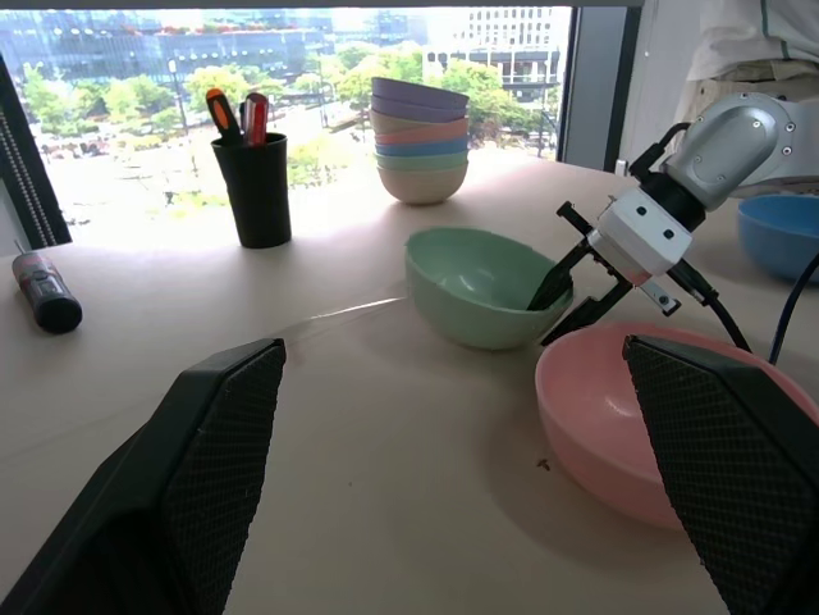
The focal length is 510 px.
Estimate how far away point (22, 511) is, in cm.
26.8
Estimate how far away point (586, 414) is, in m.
0.31
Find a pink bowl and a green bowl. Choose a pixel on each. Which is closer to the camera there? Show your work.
Pink bowl: at (581, 445), depth ≈ 22.1 cm
Green bowl: at (474, 278), depth ≈ 42.8 cm
Depths: 22.1 < 42.8
Answer: pink bowl
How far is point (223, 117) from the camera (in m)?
0.53
